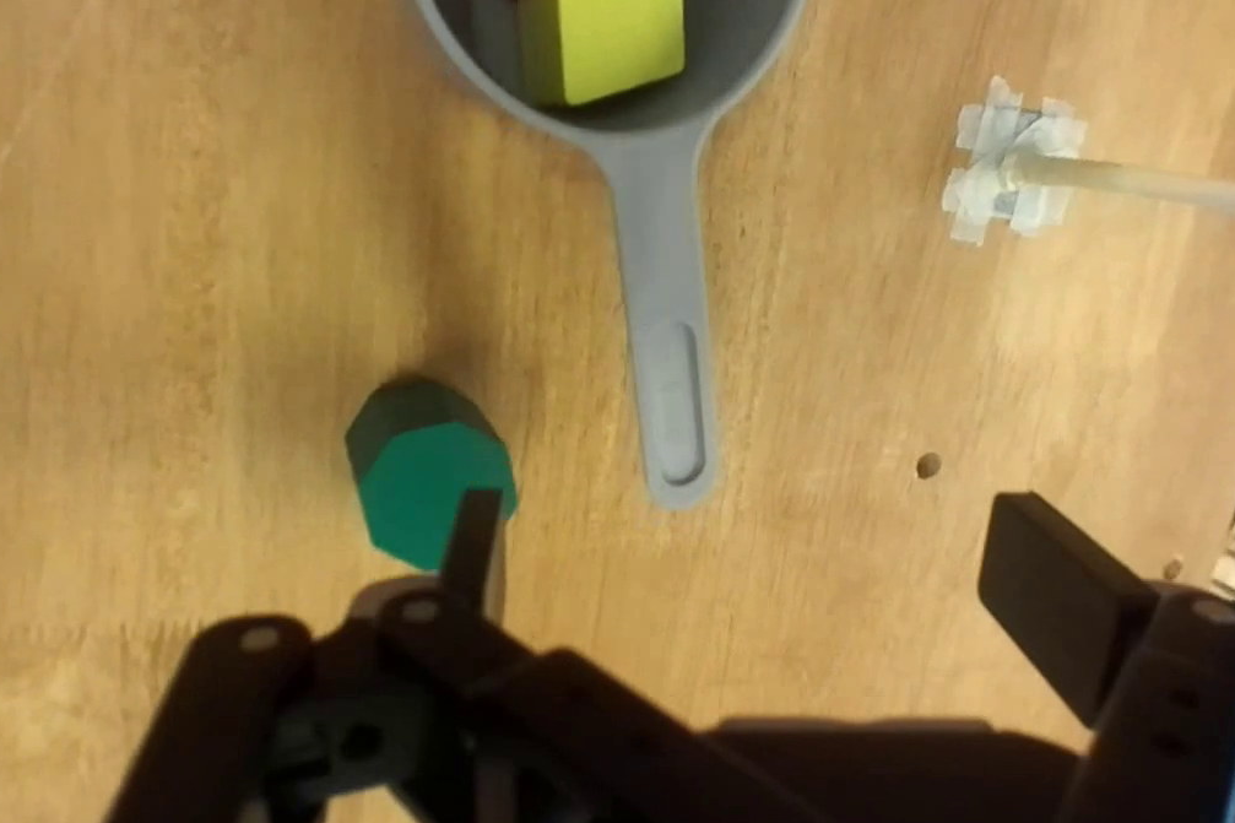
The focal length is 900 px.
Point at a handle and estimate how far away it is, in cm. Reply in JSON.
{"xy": [650, 164], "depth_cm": 18.5}
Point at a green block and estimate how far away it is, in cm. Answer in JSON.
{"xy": [427, 450], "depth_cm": 21.0}
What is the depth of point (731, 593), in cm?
29.7
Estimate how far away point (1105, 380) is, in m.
0.318
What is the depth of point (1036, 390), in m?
0.310
